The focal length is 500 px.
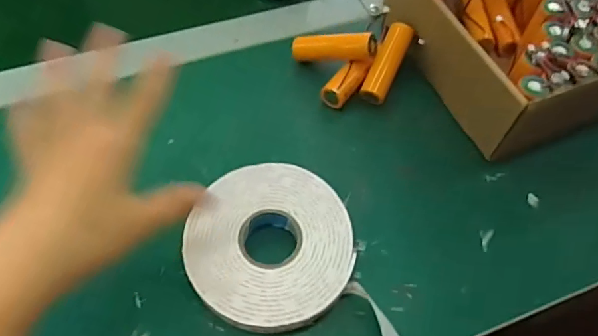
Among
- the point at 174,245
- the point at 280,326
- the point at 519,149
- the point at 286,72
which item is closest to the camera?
the point at 280,326

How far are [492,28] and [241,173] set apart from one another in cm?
27.4

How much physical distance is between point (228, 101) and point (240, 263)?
0.156 m

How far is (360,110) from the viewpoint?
1.437 feet

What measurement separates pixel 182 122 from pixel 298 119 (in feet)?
0.321

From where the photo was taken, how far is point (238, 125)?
1.392 feet

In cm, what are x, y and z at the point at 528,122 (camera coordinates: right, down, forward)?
(16.6, -3.3, 36.2)

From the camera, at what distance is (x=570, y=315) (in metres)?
0.746

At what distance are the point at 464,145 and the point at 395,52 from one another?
97 mm

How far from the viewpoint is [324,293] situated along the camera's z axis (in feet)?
1.053

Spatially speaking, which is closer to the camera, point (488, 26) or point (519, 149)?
point (519, 149)

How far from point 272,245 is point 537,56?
23.7 centimetres

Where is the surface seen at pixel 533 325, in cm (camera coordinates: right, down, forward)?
(38.6, 25.8, 82.0)

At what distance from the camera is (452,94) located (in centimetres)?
42.6

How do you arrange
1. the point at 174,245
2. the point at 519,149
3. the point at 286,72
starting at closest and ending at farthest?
the point at 174,245, the point at 519,149, the point at 286,72

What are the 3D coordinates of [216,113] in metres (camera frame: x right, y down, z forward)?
(-0.070, -0.046, 0.422)

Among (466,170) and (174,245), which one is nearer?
(174,245)

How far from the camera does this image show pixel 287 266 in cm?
33.0

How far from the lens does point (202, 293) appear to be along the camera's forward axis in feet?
1.043

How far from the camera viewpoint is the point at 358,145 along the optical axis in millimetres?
427

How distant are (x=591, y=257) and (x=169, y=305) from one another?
0.358m

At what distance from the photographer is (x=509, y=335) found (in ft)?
2.658

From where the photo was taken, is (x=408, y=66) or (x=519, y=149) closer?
(x=519, y=149)
